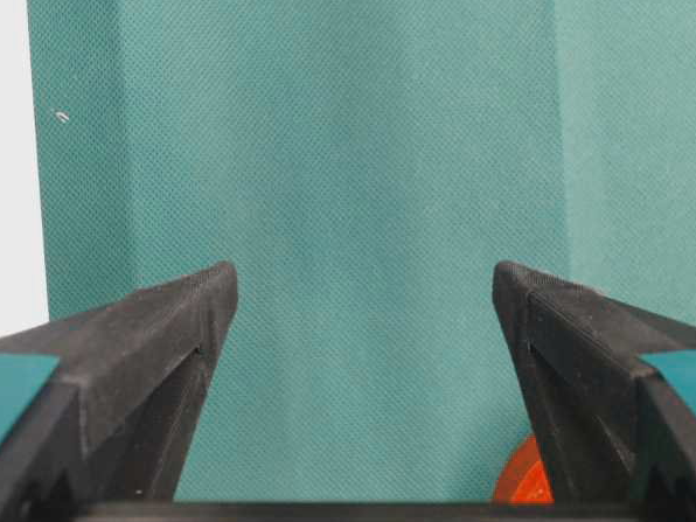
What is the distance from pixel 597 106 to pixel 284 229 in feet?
0.329

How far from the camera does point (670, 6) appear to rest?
0.727ft

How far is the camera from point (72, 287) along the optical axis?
0.222m

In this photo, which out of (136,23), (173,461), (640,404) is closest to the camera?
(640,404)

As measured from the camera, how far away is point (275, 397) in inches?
8.79

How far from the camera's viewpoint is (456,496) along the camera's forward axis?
22.4 centimetres

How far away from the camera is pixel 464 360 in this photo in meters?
0.224

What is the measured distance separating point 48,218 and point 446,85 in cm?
12.6

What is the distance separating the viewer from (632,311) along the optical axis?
12.7 centimetres

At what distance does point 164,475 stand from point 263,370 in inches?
3.77

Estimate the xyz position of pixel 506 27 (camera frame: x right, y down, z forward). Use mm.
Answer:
(47, -70, 221)

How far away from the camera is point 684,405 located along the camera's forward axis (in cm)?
9.0

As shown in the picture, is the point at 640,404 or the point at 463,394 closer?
the point at 640,404

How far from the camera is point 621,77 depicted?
0.222 meters

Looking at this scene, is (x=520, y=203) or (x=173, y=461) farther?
(x=520, y=203)

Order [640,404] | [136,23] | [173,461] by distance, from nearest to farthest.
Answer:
[640,404] < [173,461] < [136,23]

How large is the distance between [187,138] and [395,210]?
0.066 metres

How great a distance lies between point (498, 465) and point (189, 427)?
0.116 m

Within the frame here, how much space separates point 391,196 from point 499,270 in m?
0.069

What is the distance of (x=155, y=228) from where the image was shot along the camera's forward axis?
22.2 centimetres

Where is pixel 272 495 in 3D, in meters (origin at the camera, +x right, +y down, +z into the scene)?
(-0.023, 0.071, 0.224)

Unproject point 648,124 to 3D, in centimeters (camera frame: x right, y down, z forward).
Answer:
(9.0, -4.1, 22.2)

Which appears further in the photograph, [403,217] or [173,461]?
[403,217]
